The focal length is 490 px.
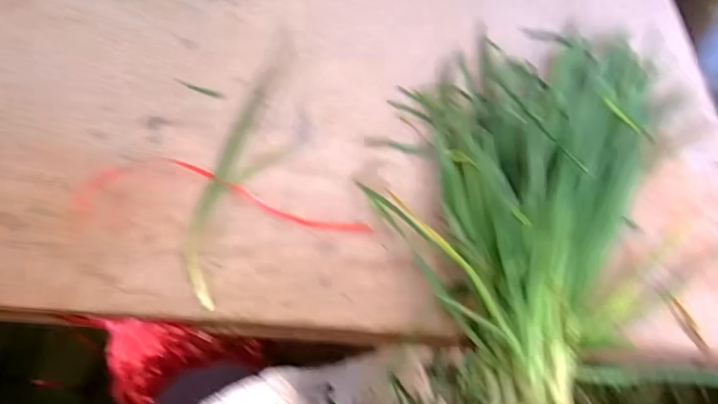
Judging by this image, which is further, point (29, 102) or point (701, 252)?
point (29, 102)

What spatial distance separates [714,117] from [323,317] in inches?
16.92

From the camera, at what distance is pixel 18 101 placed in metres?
0.543

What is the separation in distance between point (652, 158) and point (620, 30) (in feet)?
0.606

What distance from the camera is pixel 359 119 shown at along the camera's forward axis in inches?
19.70

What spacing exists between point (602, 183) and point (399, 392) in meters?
0.405

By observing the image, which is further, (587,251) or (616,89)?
(616,89)

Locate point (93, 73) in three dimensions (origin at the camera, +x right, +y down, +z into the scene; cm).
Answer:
(-30.7, -14.9, 56.2)

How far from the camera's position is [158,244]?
16.75 inches

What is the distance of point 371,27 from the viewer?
0.590 m

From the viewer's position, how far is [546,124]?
1.481 ft

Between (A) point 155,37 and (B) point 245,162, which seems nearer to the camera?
(B) point 245,162

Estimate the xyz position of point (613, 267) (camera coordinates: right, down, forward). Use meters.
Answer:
(0.210, 0.054, 0.400)

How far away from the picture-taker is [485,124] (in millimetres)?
468

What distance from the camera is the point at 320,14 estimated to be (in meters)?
0.604

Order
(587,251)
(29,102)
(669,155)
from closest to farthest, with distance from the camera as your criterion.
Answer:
(587,251) < (669,155) < (29,102)

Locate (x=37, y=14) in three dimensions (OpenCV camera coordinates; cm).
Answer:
(-41.0, -23.9, 62.1)

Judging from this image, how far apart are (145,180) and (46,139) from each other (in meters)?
0.138

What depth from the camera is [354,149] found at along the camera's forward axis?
482mm

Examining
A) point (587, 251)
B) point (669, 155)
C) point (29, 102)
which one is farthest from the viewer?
point (29, 102)

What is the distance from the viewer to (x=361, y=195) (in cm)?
45.0

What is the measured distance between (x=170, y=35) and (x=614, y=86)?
1.645ft

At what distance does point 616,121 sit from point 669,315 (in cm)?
18.4
